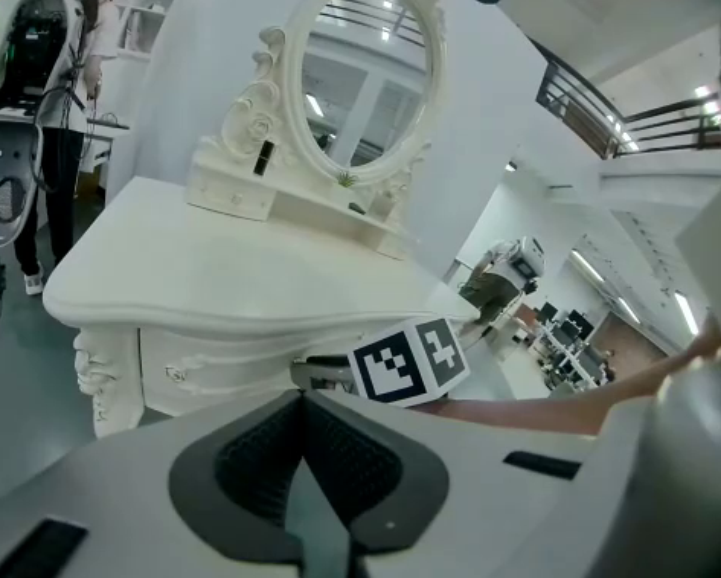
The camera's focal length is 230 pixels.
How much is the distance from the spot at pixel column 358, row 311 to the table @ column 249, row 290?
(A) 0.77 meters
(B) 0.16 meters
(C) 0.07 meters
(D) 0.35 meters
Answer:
(B)
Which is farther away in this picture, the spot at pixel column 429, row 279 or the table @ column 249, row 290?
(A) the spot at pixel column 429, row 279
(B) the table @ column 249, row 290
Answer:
(A)
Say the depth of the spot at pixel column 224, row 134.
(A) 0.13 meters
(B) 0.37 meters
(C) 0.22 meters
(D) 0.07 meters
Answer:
(B)
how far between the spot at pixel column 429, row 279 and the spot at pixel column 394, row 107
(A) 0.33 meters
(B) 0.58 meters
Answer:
(B)
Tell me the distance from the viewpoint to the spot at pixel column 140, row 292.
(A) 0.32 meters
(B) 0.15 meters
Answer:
(B)
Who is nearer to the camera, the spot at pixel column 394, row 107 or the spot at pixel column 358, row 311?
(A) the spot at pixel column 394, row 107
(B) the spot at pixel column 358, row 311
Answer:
(B)
